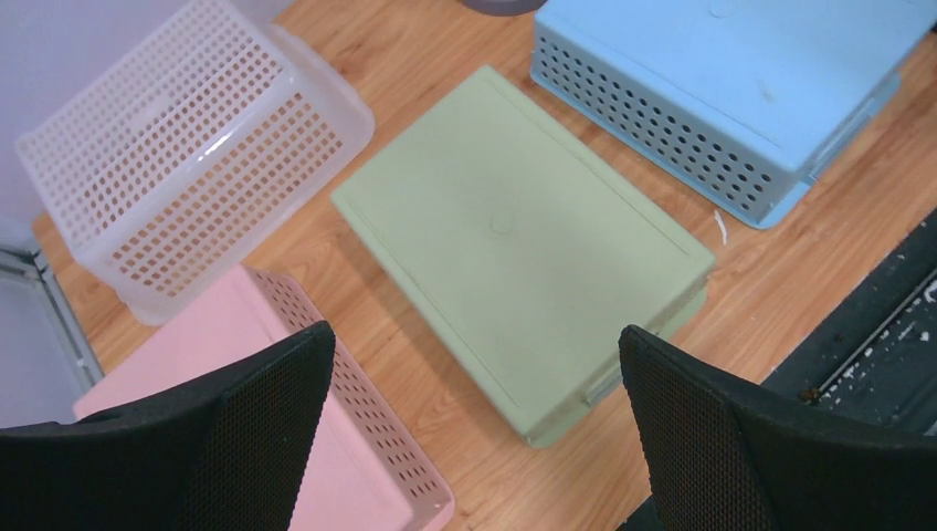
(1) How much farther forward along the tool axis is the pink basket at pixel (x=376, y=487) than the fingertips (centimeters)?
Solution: The gripper's remaining advance to be level with the pink basket at pixel (x=376, y=487) is 1.6 centimeters.
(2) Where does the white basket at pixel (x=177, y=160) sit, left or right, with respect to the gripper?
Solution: Relative to the end effector, the white basket at pixel (x=177, y=160) falls on the left.
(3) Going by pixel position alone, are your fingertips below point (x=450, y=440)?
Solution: No.
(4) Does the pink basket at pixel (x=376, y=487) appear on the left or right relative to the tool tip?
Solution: Relative to my fingers, the pink basket at pixel (x=376, y=487) is on my left.
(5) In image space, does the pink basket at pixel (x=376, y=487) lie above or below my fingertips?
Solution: The pink basket at pixel (x=376, y=487) appears below the fingertips in the photo.
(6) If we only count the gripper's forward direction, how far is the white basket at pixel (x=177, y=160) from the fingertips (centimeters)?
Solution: Depth-wise, along the approach, the white basket at pixel (x=177, y=160) lies in front of the fingers by 28.1 centimeters.
